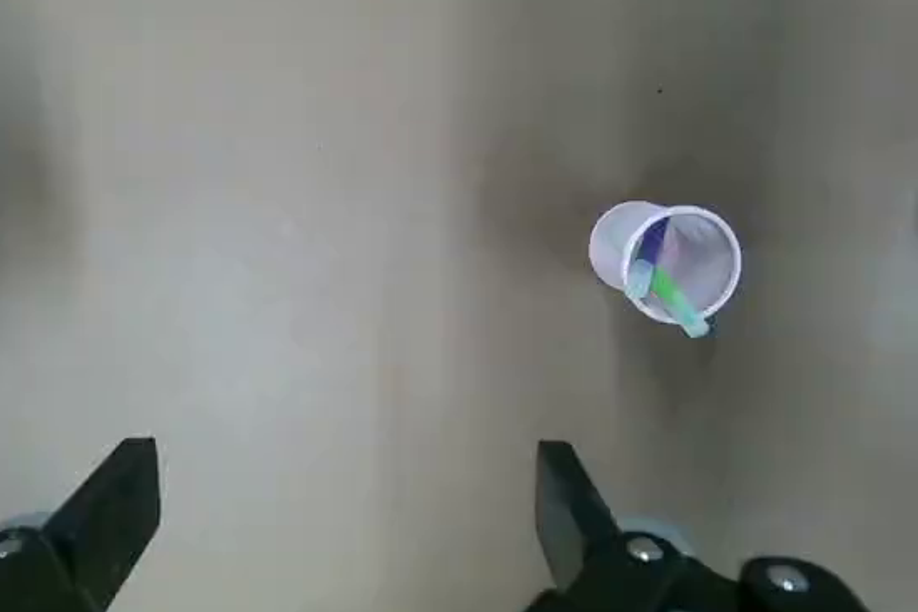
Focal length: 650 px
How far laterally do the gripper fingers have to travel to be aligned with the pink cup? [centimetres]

18.5 to the right

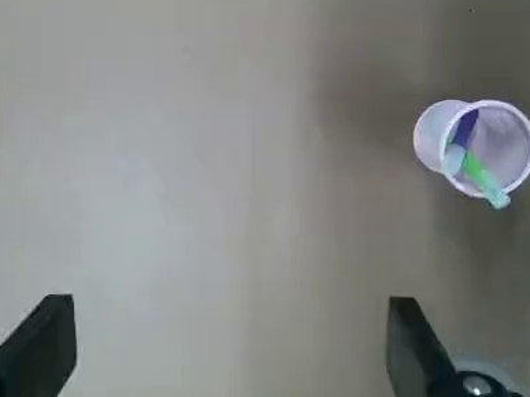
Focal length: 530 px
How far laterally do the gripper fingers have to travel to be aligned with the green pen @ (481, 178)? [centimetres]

20.4 to the right

